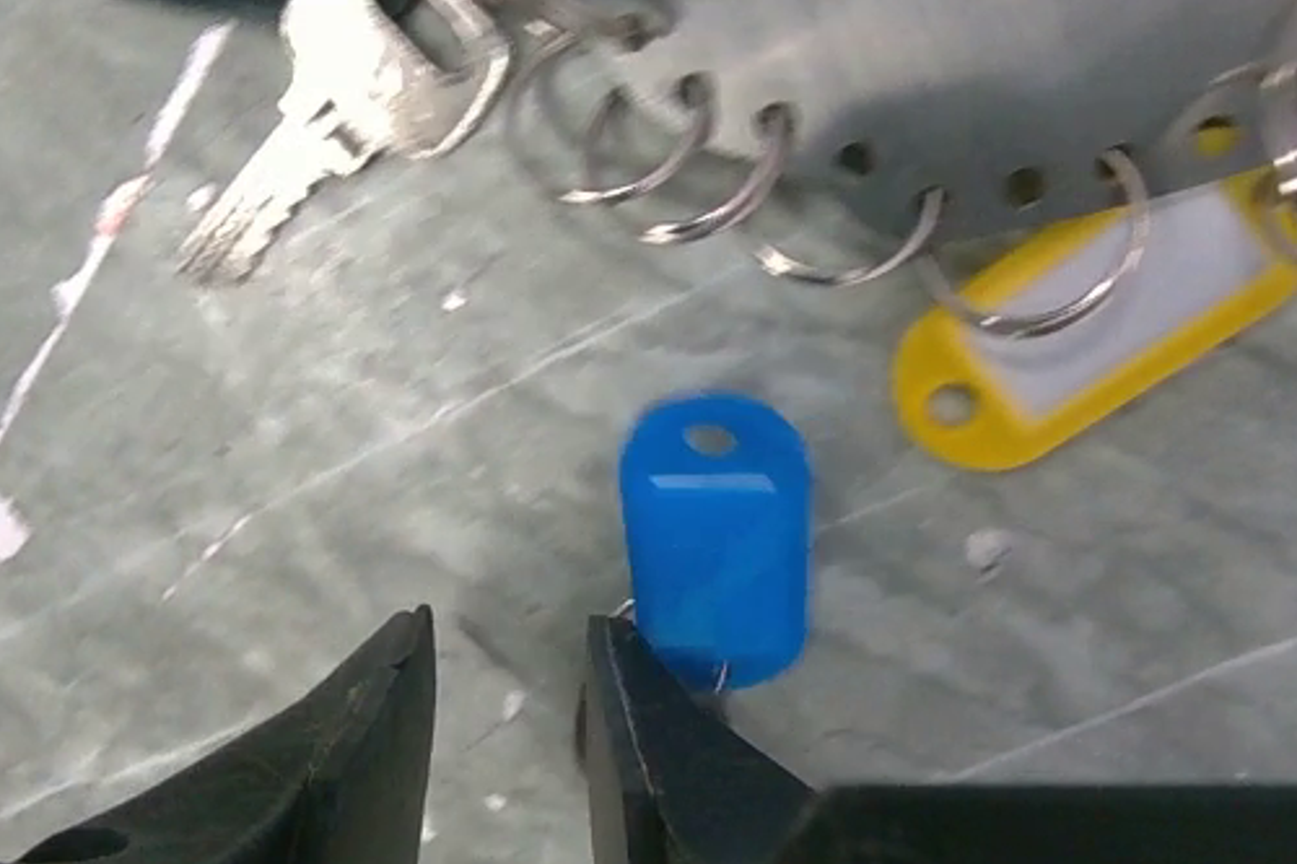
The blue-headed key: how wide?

0.022 meters.

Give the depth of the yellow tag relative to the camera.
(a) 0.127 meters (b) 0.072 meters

a

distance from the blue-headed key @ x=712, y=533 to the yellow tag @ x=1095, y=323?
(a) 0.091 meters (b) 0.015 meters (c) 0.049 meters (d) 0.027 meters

c

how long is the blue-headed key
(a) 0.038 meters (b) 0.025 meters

a

